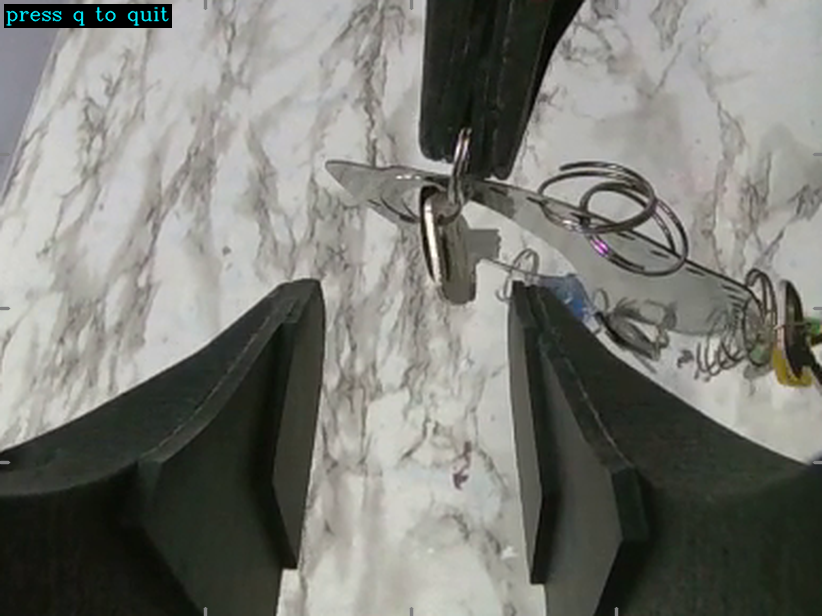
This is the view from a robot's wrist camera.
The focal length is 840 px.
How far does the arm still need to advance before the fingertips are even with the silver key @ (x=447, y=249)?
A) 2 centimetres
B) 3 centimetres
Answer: A) 2 centimetres
